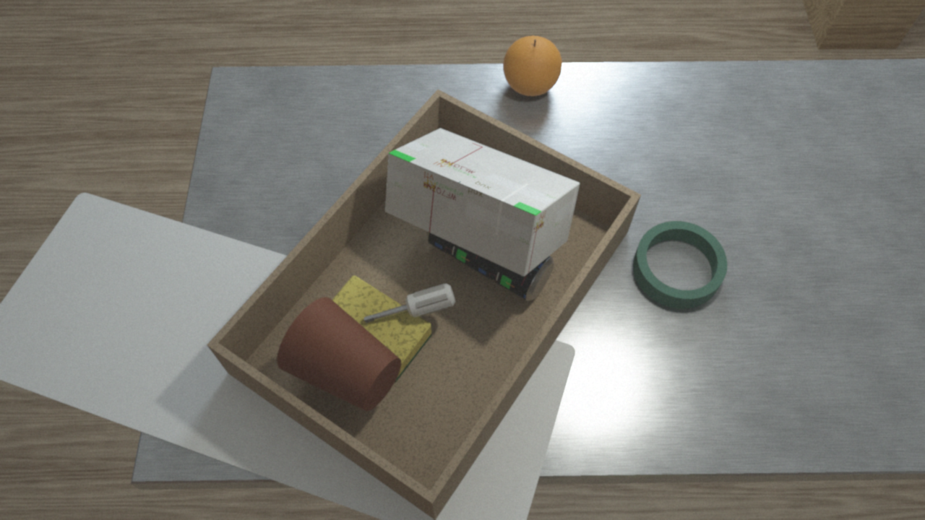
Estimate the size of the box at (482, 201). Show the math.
Real size ≈ 19.3 cm
Edge pixels: (388, 165), (568, 235)
Apparent size = √((568 - 388)² + (235 - 165)²) = 193 px
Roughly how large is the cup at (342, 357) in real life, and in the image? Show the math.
Real size ≈ 11.0 cm
Edge pixels: (291, 324), (389, 389)
Apparent size = √((389 - 291)² + (389 - 324)²) = 118 px
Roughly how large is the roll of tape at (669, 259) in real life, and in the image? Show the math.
Real size ≈ 9.5 cm
Edge pixels: (639, 244), (720, 285)
Apparent size = √((720 - 639)² + (285 - 244)²) = 91 px
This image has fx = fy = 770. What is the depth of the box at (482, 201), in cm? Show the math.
Distance from the camera = focal length × real size / apparent size = 770 × 19.3 / 193 = 77.0 cm
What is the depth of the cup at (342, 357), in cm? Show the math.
Distance from the camera = focal length × real size / apparent size = 770 × 11.0 / 118 = 71.8 cm
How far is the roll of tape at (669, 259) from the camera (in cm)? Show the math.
Distance from the camera = focal length × real size / apparent size = 770 × 9.5 / 91 = 80.4 cm
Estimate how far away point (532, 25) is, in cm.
220.5
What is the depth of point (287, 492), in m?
1.566
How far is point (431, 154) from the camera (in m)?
0.771
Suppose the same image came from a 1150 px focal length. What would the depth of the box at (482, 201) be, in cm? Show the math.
Distance from the camera = focal length × real size / apparent size = 1150 × 19.3 / 193 = 115.0 cm
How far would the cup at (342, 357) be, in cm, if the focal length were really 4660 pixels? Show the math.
Distance from the camera = focal length × real size / apparent size = 4660 × 11.0 / 118 = 434.4 cm
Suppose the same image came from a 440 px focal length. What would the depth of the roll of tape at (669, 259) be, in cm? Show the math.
Distance from the camera = focal length × real size / apparent size = 440 × 9.5 / 91 = 45.9 cm
